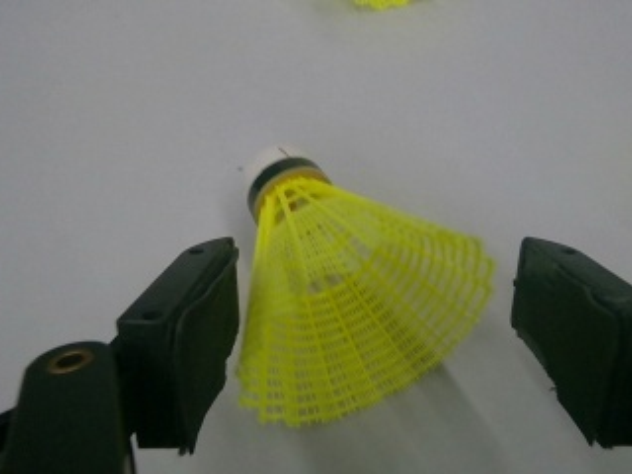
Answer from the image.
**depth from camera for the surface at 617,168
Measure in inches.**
6.3 inches.

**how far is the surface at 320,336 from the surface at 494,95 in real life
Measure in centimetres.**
12.8 centimetres.

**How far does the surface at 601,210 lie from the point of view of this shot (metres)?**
0.151 metres.

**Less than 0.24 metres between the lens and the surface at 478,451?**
Yes.

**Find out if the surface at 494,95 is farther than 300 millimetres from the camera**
No.

